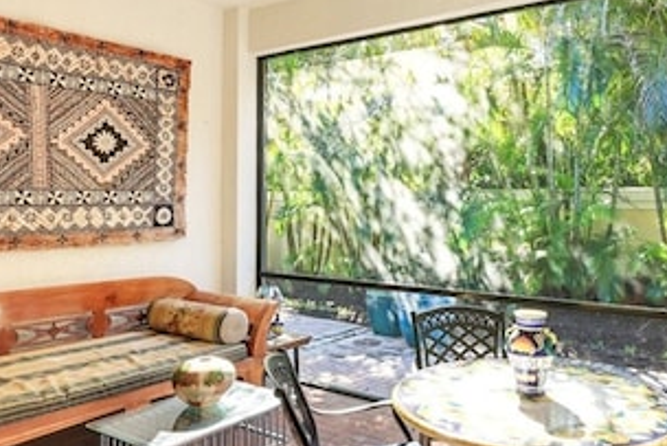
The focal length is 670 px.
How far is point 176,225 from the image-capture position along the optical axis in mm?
4740

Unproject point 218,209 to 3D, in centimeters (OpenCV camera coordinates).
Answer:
(-83, -10, 511)

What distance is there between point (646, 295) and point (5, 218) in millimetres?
3494

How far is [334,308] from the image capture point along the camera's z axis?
15.7ft

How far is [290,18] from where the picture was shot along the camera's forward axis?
15.6ft

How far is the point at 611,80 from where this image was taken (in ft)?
11.3

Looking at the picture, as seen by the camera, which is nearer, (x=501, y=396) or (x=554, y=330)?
(x=501, y=396)

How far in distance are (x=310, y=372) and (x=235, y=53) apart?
7.78 feet

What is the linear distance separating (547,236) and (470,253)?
51cm

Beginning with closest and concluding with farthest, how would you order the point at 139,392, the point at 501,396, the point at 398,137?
the point at 501,396
the point at 139,392
the point at 398,137

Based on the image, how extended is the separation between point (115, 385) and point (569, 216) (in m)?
2.51

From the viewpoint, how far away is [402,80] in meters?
4.39

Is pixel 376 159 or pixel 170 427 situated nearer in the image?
pixel 170 427

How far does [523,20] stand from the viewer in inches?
149

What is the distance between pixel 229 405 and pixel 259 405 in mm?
143

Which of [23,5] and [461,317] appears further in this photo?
[23,5]

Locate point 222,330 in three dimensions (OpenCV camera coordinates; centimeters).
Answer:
(-62, 62, 397)

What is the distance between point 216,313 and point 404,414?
203cm

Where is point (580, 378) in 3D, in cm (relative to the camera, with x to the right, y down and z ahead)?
(96, 61, 254)

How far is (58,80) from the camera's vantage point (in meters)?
4.09

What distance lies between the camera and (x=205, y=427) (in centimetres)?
290

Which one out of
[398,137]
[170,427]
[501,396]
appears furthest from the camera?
[398,137]

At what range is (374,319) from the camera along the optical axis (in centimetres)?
465
